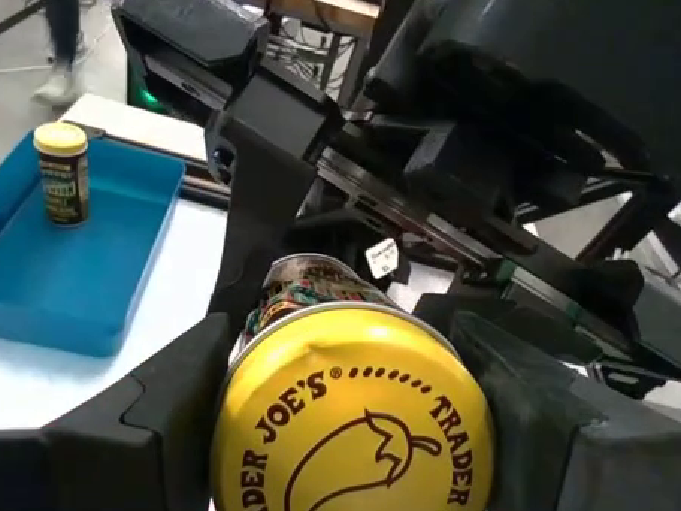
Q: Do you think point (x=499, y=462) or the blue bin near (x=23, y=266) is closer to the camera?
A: point (x=499, y=462)
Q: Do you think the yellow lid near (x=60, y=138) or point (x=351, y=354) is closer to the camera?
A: point (x=351, y=354)
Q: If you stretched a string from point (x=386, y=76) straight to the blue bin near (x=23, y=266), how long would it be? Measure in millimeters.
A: 496
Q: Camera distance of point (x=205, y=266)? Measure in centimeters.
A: 55.6
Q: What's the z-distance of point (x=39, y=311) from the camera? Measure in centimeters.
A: 38.1
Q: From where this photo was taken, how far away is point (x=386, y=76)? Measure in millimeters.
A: 123
